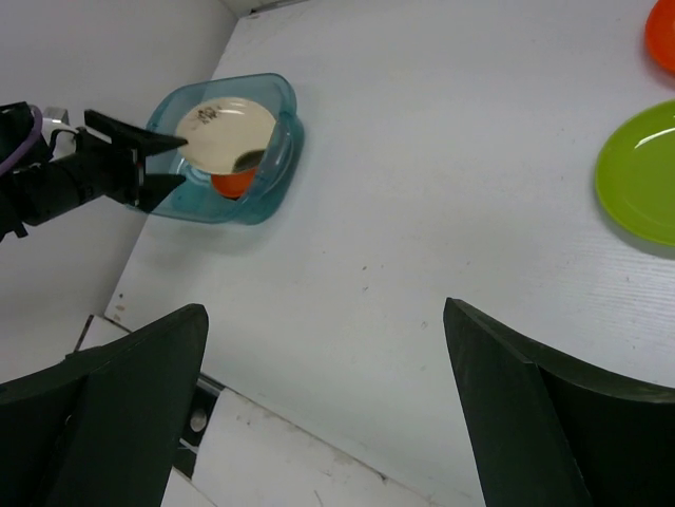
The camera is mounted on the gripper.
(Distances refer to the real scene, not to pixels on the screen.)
the point at <85, 486> to the point at <240, 433> straight line: 49.2 cm.
depth at the point at <157, 137>: 51.4 cm.
the point at <85, 486> z-depth: 7.9 cm.
distance the point at <285, 36> to the point at <15, 286>: 65.9 cm.
the point at <15, 286> z distance from camera: 70.3 cm.
the point at <285, 36> z-depth: 79.4 cm.
